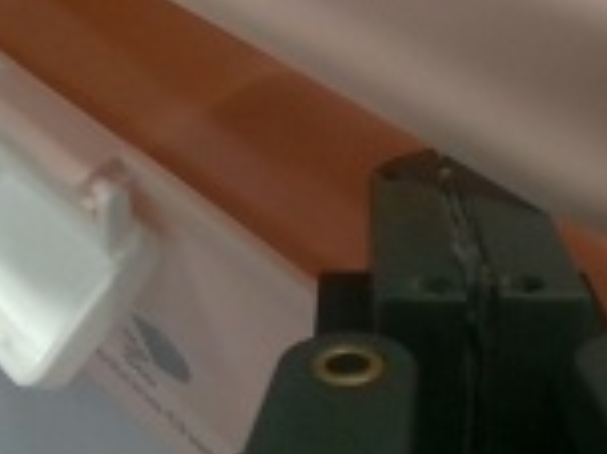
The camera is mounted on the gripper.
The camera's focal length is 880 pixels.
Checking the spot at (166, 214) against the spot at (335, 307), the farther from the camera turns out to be the spot at (166, 214).
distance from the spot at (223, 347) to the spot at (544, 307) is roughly 0.089 m
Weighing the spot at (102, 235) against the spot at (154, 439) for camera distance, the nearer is the spot at (102, 235).
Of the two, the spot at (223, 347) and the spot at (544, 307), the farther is the spot at (223, 347).
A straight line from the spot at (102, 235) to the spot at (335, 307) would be 0.062 m long.
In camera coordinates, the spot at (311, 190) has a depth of 0.114 m.
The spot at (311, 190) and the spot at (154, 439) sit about 0.152 m from each other.
